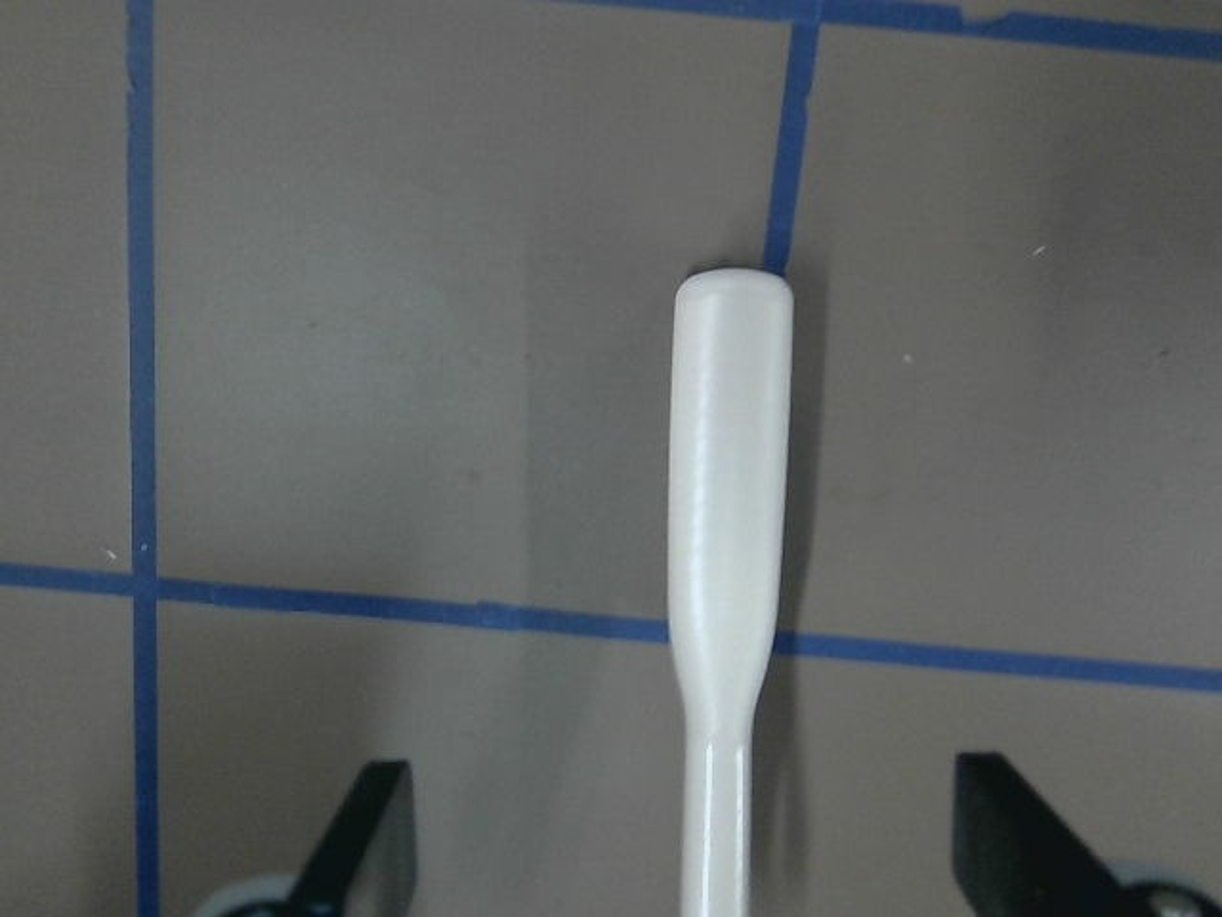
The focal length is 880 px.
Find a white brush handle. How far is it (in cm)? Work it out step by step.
Location: (732, 314)
Endpoints: (669, 590), (776, 596)
Apparent span = sqrt((776 - 669)^2 + (596 - 590)^2) = 107 px
Actual span: about 3.6 cm
Depth = focal length * actual span / apparent span = 880 * 3.6 / 107 = 29.6 cm
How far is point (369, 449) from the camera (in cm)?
34.8
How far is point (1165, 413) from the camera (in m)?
0.341
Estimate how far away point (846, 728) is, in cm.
36.7
